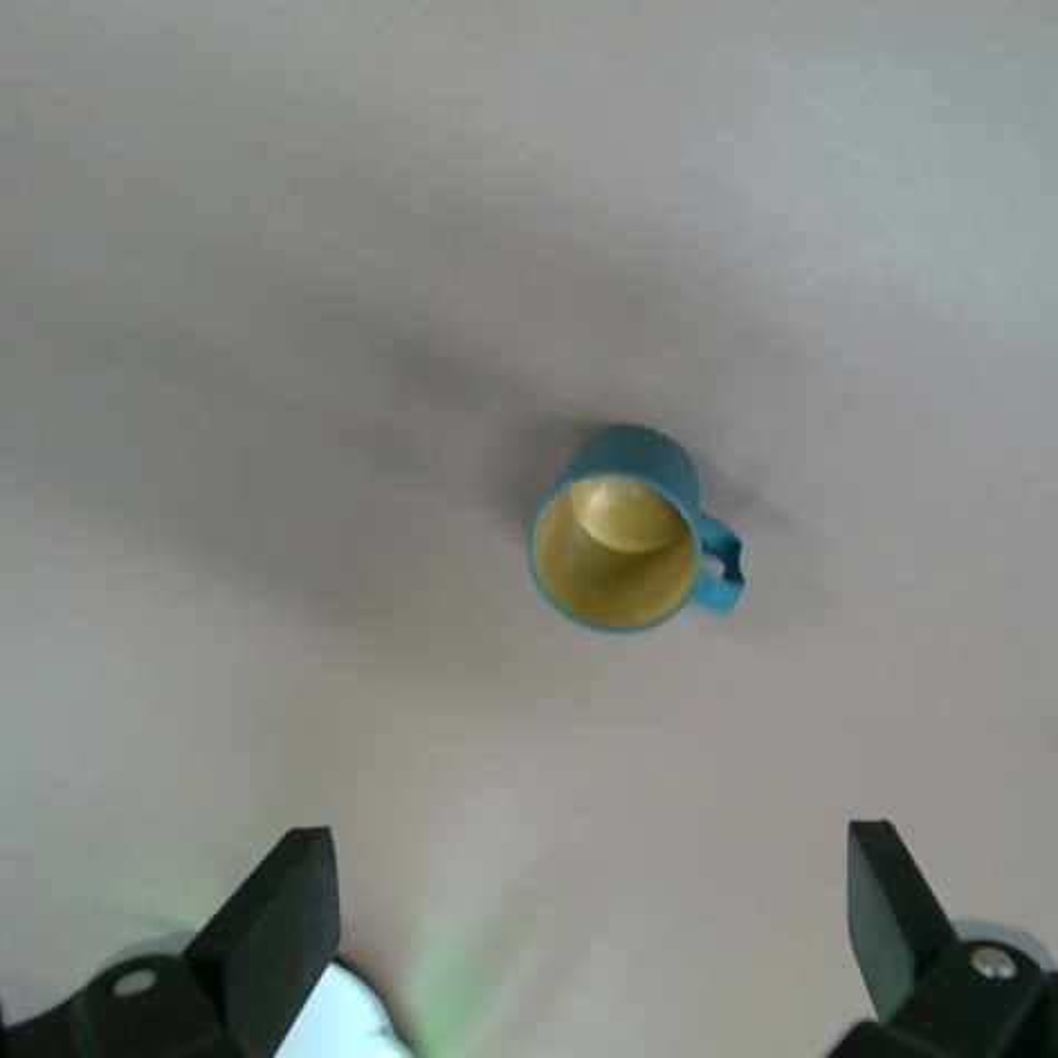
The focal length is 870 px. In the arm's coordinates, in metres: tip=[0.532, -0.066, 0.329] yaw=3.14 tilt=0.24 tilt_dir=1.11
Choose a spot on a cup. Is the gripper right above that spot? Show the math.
Cup: at (623, 535)
Where the gripper would land: (688, 436)
Gap right in the picture ≈ -0.036 m
Gap up in the picture ≈ -0.054 m
Picture right, in the arm's axes = (cos(yaw), sin(yaw)) = (cos(3.14), sin(3.14)) = (-1.000, 0.002)
Picture up, in the arm's axes = (-sin(yaw), cos(yaw)) = (-0.002, -1.000)
Move = gap right · picture right + gap up · picture up = -0.036 · (-1.000, 0.002) + (-0.054) · (-0.002, -1.000) = (0.036, 0.054) m
Target = tip + move = (0.532, -0.066) + (0.036, 0.054) = (0.568, -0.012) m
Length of the move = √(0.036² + 0.054²) = 0.065 m
Lined up (within 0.02 m)? 0.065 ≥ 0.02, so no
